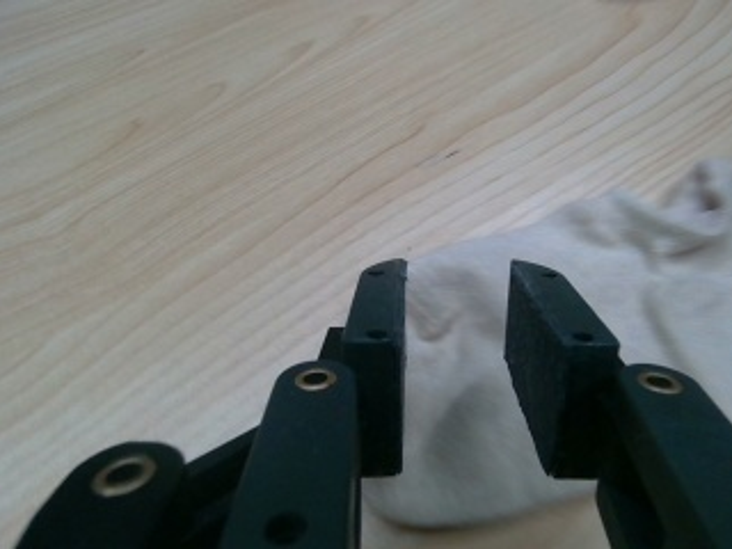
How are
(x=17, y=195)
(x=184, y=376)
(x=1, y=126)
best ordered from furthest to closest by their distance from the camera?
(x=1, y=126) → (x=17, y=195) → (x=184, y=376)

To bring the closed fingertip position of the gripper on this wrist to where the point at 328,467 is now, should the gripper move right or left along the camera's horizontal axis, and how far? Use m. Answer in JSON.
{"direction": "left", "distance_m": 0.024}

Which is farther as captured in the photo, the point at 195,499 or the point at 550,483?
the point at 550,483

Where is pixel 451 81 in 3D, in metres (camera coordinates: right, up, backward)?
(0.039, 0.088, -0.223)

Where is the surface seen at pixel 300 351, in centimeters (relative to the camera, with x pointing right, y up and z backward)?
(-2.0, -2.3, -15.4)

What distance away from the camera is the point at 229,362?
0.508 ft

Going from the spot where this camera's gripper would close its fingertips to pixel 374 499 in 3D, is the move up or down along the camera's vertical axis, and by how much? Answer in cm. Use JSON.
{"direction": "down", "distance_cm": 4.1}

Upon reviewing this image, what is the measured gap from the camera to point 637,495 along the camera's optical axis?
61mm

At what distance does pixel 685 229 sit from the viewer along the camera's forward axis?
0.151 m

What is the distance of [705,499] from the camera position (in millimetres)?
46

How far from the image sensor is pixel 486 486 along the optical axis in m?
0.101

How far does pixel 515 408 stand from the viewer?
0.370ft

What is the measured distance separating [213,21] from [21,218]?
151 millimetres

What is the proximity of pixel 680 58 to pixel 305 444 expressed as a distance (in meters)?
0.243

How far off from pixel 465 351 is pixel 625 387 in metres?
0.066

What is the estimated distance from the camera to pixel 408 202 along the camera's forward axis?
183 millimetres

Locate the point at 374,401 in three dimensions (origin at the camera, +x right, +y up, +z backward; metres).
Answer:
(0.001, -0.020, -0.078)

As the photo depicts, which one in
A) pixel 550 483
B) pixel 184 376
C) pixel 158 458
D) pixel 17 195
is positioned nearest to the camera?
pixel 158 458

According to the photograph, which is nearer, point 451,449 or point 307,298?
point 451,449

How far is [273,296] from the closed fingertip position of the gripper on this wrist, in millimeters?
74

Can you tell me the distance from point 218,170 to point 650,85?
18.7 centimetres

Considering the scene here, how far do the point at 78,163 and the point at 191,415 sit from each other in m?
0.138

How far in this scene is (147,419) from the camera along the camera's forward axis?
0.486 feet

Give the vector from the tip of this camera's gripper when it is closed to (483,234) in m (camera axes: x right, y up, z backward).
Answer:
(0.021, 0.021, -0.057)

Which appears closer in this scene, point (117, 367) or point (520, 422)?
point (520, 422)

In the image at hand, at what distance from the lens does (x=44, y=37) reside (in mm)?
297

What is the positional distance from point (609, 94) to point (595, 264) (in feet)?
0.313
